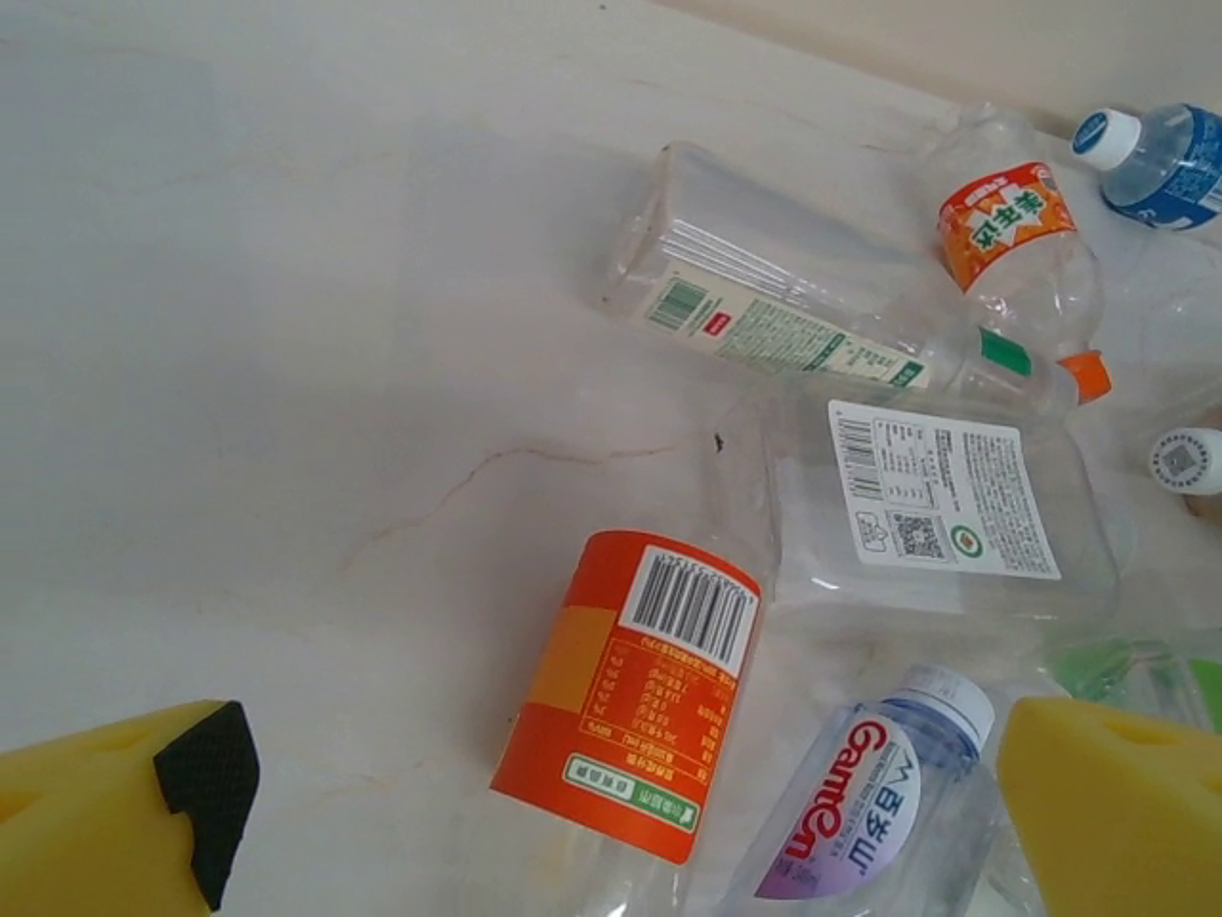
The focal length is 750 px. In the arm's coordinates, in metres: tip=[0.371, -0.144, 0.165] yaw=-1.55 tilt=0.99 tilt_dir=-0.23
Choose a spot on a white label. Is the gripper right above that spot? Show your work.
White label: at (940, 497)
Where the gripper would land: (451, 806)
Offset right in the picture ~ 0.151 m
Offset up in the picture ~ 0.096 m
Picture right, in the arm's axes = (cos(yaw), sin(yaw)) = (cos(-1.55), sin(-1.55)) = (0.021, -1.000)
Picture up, in the arm's axes = (-sin(yaw), cos(yaw)) = (1.000, 0.021)
Move = offset right * picture right + offset up * picture up = 0.151 * (0.021, -1.000) + 0.096 * (1.000, 0.021) = (0.099, -0.149) m
Target = tip + move = (0.371, -0.144) + (0.099, -0.149) = (0.470, -0.293) m
Distance to move = sqrt(0.099**2 + (-0.149)**2) = 0.179 m
Lined up (within 0.02 m)? 0.179 >= 0.02, so no
